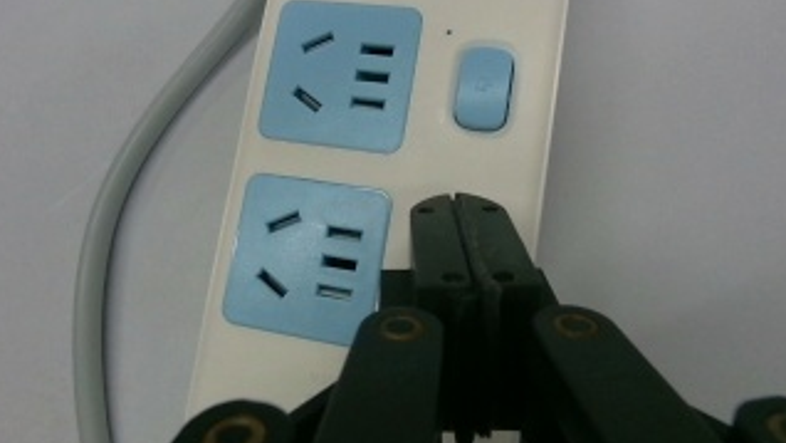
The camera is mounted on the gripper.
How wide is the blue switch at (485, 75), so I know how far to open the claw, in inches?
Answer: 0.5 in
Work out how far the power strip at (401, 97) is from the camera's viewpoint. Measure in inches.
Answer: 4.7 in
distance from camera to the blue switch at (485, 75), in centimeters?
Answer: 11.5 cm
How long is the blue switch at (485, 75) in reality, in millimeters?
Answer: 18 mm
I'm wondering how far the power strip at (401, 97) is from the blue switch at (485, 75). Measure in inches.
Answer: 0.7 in
